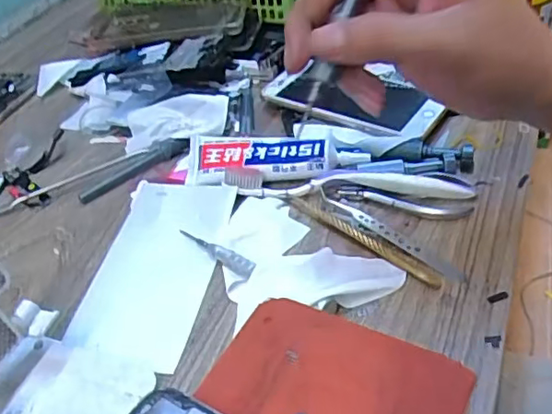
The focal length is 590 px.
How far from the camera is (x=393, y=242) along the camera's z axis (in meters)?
0.386

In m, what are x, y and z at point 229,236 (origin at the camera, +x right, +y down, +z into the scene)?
(-0.032, 0.020, 0.408)

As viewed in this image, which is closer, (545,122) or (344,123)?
(545,122)

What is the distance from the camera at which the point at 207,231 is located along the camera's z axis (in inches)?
16.33

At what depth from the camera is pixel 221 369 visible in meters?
0.288

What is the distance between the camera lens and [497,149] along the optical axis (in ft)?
1.504

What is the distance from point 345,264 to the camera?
381mm

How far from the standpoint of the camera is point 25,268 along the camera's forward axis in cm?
41.0

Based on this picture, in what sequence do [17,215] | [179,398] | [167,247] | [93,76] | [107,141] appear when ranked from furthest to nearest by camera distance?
1. [93,76]
2. [107,141]
3. [17,215]
4. [167,247]
5. [179,398]

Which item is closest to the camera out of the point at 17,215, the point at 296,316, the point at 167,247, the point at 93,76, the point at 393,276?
the point at 296,316

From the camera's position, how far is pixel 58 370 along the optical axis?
0.335 metres

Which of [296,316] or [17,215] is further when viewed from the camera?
[17,215]

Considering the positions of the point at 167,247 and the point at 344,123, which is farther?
the point at 344,123

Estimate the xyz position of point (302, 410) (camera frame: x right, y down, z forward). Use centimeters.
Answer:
(1.2, 9.1, 26.3)

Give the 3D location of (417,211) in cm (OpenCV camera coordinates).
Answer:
(9.9, 0.3, 40.8)

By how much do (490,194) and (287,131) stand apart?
17.9 cm

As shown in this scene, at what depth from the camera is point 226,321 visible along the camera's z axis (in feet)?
1.177

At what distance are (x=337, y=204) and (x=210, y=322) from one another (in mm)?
122

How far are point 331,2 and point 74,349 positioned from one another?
0.790 feet

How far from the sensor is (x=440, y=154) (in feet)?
1.447

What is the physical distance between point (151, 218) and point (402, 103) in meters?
0.215

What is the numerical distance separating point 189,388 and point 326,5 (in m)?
0.219

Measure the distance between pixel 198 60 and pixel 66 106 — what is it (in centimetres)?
14.4
